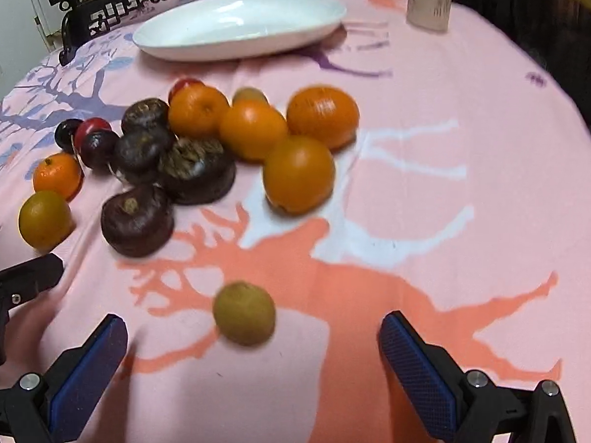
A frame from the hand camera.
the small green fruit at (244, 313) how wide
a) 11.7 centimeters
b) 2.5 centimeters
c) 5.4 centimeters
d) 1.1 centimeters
b
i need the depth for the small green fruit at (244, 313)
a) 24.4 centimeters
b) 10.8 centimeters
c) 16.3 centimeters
b
